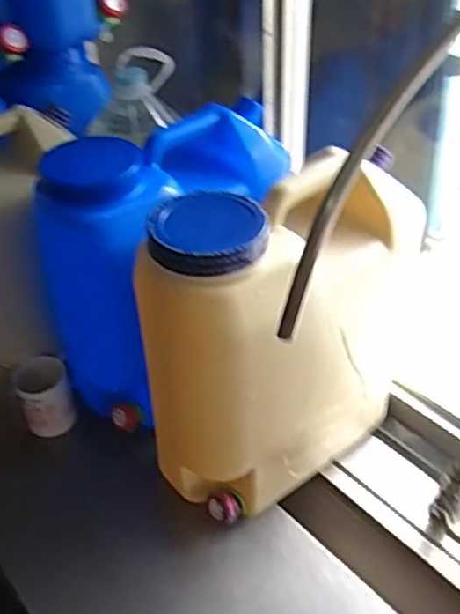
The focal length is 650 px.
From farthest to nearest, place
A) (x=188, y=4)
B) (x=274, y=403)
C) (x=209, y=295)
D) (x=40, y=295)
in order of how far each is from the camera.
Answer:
(x=188, y=4), (x=40, y=295), (x=274, y=403), (x=209, y=295)

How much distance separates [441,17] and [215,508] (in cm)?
87.4

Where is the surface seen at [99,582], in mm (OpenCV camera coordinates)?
(-169, 357, 824)

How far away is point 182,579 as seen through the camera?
0.825 metres

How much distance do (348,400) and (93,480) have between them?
39.6 cm

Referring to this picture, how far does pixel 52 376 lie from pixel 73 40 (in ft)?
1.759

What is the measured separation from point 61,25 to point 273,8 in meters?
0.359

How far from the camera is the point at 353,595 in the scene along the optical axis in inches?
31.36

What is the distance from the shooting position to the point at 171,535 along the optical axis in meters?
0.880

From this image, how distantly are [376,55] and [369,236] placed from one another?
60.3cm

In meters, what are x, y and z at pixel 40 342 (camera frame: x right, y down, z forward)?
(-0.293, 0.055, 0.976)

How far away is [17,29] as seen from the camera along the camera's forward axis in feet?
3.164

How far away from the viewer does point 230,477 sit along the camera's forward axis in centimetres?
77.7

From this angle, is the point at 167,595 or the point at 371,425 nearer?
the point at 167,595

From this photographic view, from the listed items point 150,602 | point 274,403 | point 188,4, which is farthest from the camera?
point 188,4

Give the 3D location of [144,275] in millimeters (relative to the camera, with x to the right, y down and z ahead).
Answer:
(-88, -32, 660)

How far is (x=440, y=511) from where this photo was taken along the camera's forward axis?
83.7 cm

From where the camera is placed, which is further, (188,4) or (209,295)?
(188,4)

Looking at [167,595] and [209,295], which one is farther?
[167,595]

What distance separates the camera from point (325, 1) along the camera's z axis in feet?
3.927

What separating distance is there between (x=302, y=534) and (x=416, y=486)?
0.219 meters

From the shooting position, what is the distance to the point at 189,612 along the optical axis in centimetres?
78.5

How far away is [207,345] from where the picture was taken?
0.663 metres
